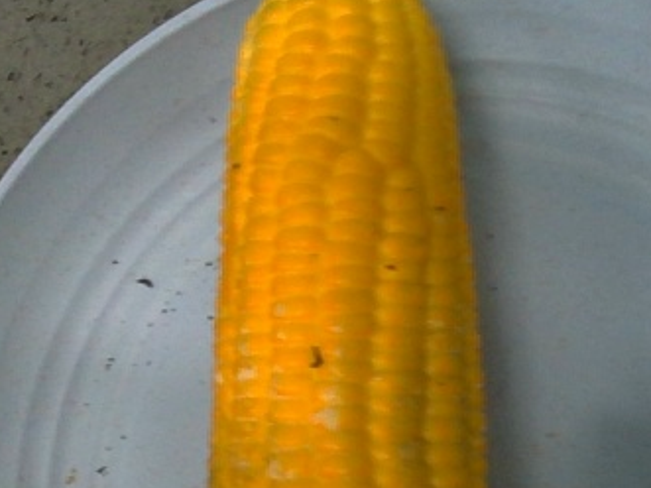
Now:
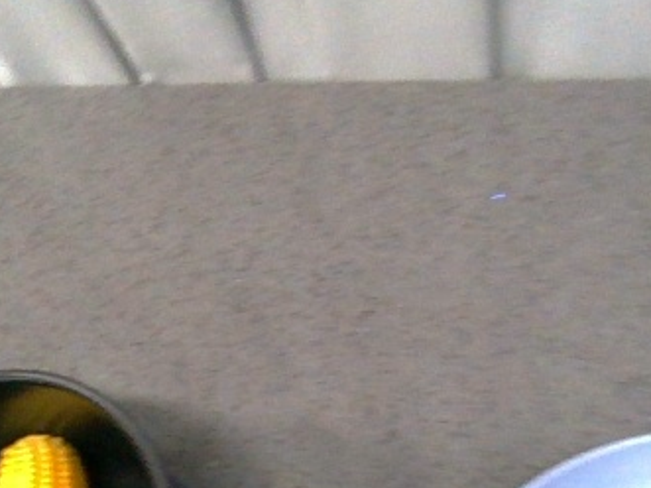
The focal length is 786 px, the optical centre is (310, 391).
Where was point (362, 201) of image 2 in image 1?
out of view
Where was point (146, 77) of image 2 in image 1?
out of view
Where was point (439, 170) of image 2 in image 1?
out of view
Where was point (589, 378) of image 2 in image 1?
out of view
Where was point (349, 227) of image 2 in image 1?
out of view
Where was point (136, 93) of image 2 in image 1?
out of view
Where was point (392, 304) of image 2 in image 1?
out of view
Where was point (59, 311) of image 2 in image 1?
out of view
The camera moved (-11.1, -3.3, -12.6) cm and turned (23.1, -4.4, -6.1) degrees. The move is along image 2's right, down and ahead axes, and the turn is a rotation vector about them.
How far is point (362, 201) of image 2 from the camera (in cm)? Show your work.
In image 1: out of view, so can't triangulate
Depth by eye ≈ 42.1 cm
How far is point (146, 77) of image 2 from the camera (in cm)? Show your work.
In image 1: out of view, so can't triangulate
Depth by eye ≈ 50.3 cm
